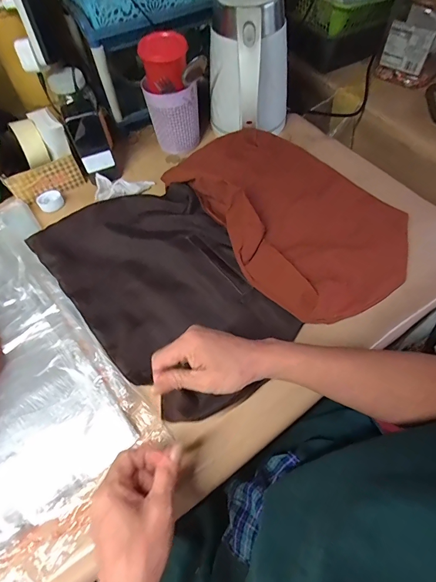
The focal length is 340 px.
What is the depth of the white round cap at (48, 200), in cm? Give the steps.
Endpoints: (38, 206), (62, 194)
Real span ≈ 4.8 cm
Span in the image = √((62 − 38)² + (206 − 194)²) = 27 px
Depth = focal length × real span ÷ span in the image = 340 × 4.8 ÷ 27 = 60.4 cm
